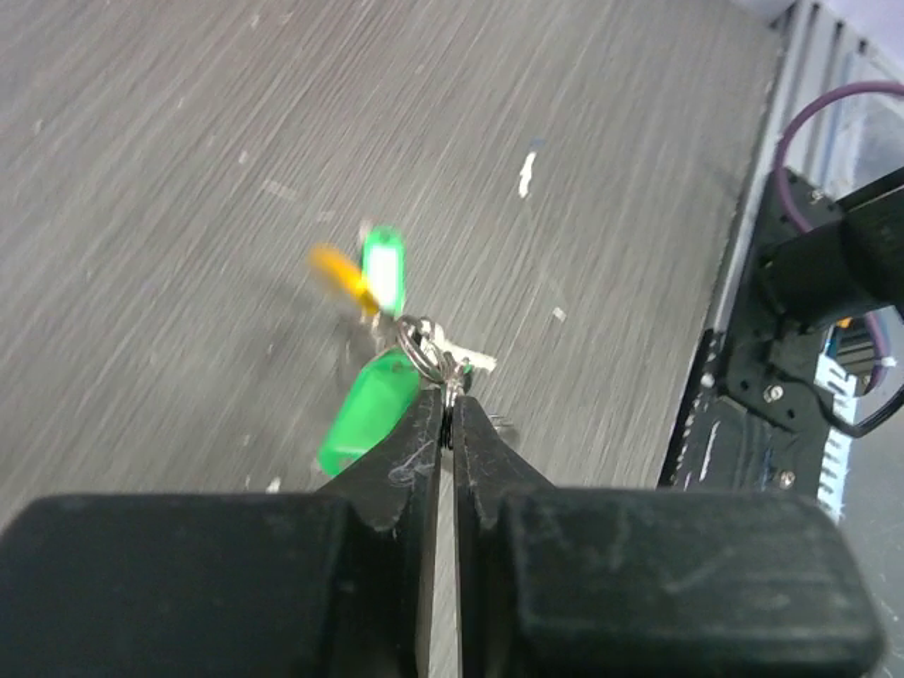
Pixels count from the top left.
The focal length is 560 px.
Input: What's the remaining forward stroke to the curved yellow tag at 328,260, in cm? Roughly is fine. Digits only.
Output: 13
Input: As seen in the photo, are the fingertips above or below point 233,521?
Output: above
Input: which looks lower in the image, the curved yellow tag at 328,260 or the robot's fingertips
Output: the robot's fingertips
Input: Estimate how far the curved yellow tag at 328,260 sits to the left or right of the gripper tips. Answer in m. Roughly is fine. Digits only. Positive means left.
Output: 0.06
